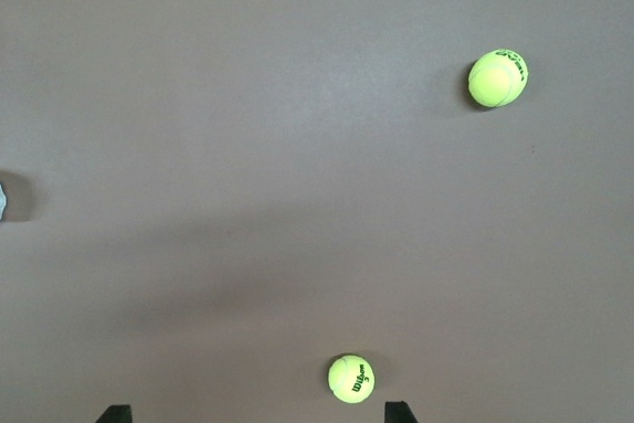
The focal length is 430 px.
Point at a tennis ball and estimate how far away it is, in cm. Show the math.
Position in the image: (499, 74)
Endpoints: (498, 50), (498, 106)
Size in the image = 106 - 50 = 56 px
True size ≈ 6.7 cm
Distance from the camera = focal length * true size / size in the image = 430 * 6.7 / 56 = 51.4 cm
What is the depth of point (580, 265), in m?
0.629
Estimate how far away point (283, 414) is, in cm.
70.3
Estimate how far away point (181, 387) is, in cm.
69.6
